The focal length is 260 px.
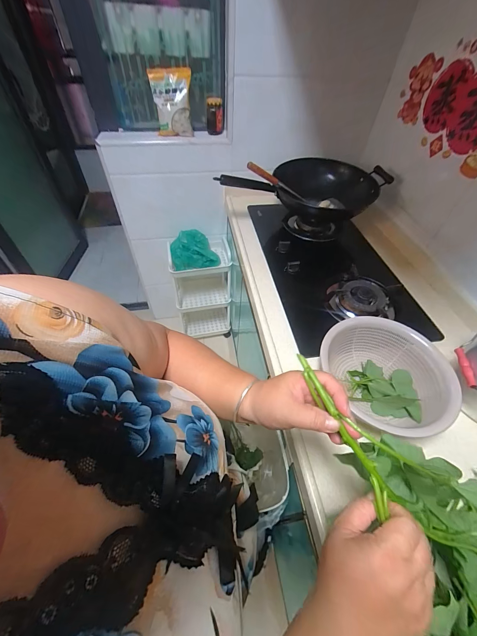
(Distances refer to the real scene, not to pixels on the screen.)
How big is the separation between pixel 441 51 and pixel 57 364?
128.3 centimetres

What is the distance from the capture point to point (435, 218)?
2.919ft

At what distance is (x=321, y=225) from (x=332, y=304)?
0.41 meters

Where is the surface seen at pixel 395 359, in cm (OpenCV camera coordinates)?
(38.0, 10.1, 64.2)

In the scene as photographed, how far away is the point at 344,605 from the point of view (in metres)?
0.21

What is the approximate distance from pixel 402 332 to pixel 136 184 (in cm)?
118.6

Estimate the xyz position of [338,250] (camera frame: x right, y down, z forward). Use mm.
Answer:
(395, -266, 1047)

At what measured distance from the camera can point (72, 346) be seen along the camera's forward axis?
208 mm

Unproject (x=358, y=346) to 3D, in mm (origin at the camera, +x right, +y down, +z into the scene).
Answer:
(305, 73, 671)

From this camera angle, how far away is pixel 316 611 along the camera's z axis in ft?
0.71

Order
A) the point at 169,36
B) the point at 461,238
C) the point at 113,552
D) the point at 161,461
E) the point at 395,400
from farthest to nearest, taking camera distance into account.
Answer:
the point at 169,36 → the point at 461,238 → the point at 395,400 → the point at 161,461 → the point at 113,552

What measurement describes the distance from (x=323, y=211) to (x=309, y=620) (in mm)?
911

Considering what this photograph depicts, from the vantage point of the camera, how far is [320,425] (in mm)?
266

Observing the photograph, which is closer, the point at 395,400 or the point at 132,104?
the point at 395,400

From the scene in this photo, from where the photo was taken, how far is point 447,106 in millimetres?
809

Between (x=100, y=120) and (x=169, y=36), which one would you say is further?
(x=100, y=120)

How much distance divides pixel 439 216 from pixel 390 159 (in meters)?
0.55

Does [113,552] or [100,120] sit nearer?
[113,552]

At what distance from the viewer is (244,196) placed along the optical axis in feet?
4.07

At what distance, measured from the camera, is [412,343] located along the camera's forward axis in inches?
24.16

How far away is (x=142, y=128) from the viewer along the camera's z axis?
3.732 feet

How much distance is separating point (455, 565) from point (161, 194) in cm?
142.3

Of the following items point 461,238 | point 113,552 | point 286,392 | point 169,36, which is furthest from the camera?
point 169,36
